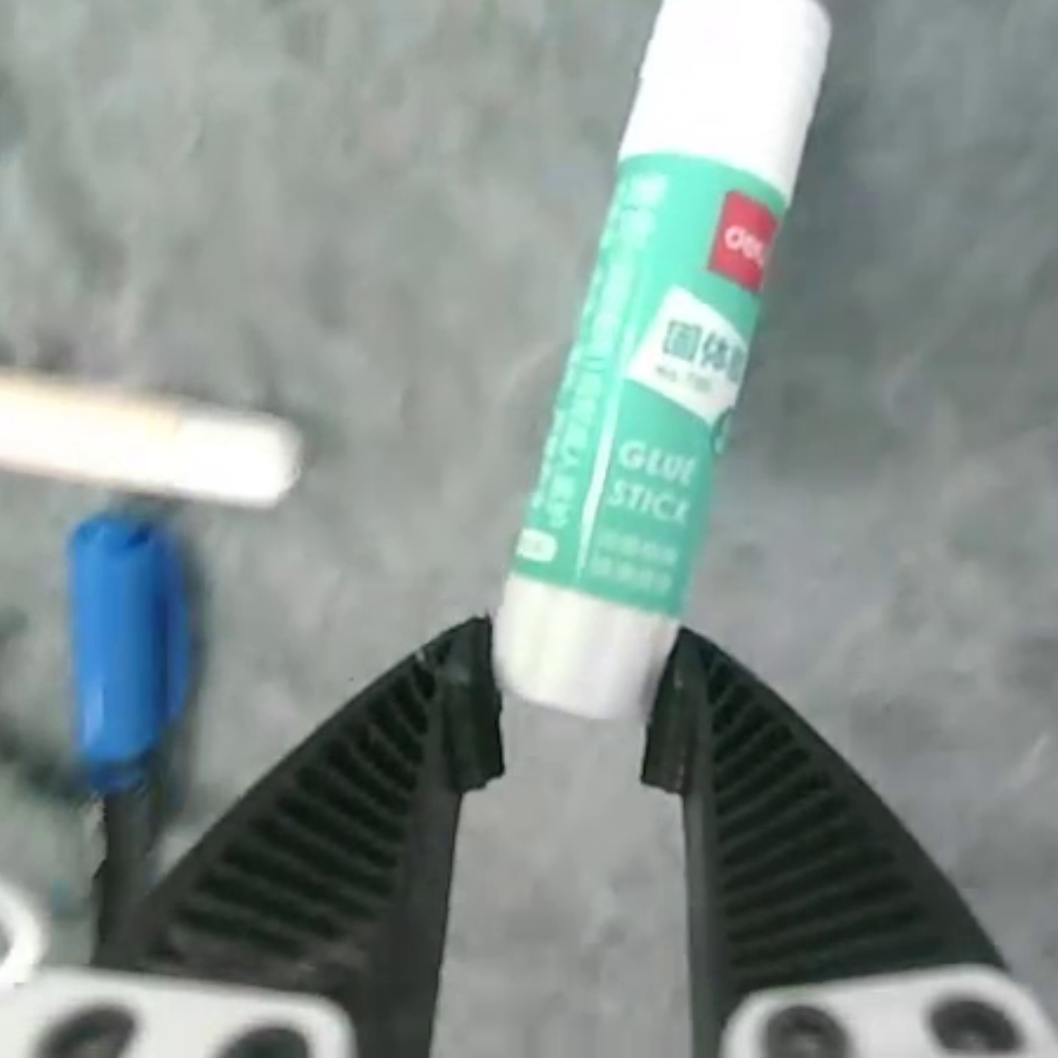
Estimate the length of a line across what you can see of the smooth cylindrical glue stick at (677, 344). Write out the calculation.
Actual span ≈ 1.9 cm
Edge pixels: (579, 318), (746, 362)
Apparent span = √((746 - 579)² + (362 - 318)²) = 173 px
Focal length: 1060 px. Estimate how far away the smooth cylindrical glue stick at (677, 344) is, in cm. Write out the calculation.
Depth = focal length · actual span / apparent span = 1060 · 1.9 / 173 = 11.6 cm
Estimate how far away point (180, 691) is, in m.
0.174
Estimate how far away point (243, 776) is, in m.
0.184
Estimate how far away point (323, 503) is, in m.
0.162
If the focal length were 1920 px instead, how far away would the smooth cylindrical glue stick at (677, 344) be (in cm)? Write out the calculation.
Depth = focal length · actual span / apparent span = 1920 · 1.9 / 173 = 21.1 cm
